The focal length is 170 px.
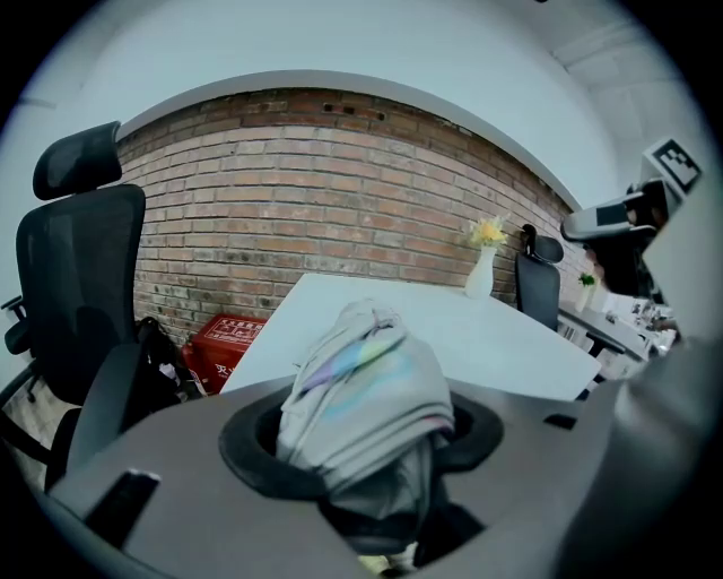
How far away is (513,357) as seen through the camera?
267 millimetres

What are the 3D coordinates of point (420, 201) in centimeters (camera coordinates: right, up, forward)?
(22.8, 33.9, 59.9)

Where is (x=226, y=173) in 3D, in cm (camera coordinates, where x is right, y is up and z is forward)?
(-50.9, 43.7, 46.9)

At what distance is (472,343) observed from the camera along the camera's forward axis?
1.029ft

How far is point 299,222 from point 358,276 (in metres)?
0.299

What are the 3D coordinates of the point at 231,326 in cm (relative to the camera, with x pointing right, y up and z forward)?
(-51.5, -14.6, 57.0)

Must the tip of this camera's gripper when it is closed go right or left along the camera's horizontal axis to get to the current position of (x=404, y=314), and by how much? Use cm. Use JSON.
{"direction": "right", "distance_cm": 9.7}

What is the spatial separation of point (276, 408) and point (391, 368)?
2.24 inches

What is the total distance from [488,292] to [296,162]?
861 mm

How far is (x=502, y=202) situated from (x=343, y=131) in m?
0.771

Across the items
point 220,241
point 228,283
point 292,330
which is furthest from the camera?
point 228,283

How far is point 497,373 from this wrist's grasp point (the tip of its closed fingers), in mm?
264

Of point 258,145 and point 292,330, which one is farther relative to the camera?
point 258,145

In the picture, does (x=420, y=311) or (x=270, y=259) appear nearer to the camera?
(x=420, y=311)

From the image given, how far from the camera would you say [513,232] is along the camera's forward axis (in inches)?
27.22

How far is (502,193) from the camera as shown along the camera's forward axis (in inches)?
24.39

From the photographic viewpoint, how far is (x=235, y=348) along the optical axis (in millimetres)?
476

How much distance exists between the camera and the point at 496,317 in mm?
458

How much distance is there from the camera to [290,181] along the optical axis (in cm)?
52.1

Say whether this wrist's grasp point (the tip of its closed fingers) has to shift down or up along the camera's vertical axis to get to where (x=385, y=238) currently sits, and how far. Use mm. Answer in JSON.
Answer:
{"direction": "up", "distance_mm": 249}

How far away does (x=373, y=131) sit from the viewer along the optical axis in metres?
0.493

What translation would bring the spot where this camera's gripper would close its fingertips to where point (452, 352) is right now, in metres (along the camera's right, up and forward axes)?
(0.157, -0.061, 0.169)

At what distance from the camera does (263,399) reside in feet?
0.207

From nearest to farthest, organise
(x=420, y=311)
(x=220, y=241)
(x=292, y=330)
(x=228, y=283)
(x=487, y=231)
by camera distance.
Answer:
1. (x=292, y=330)
2. (x=420, y=311)
3. (x=487, y=231)
4. (x=220, y=241)
5. (x=228, y=283)

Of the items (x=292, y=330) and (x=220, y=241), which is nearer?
(x=292, y=330)

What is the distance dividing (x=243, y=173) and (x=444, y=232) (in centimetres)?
81.8

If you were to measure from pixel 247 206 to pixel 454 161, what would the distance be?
833mm
